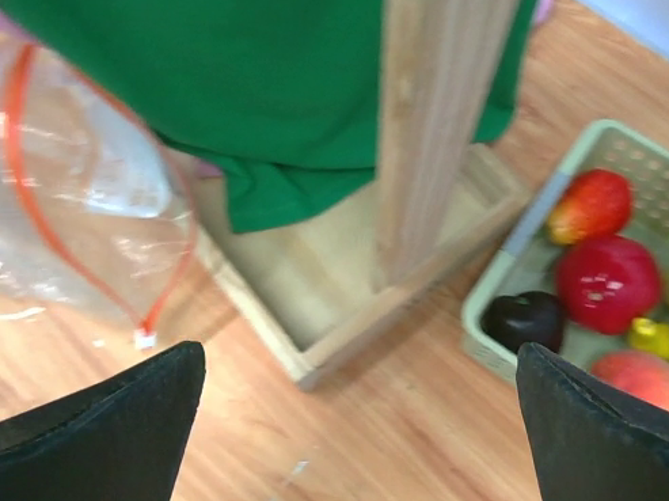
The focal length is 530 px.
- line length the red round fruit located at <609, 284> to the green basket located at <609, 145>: 5 inches
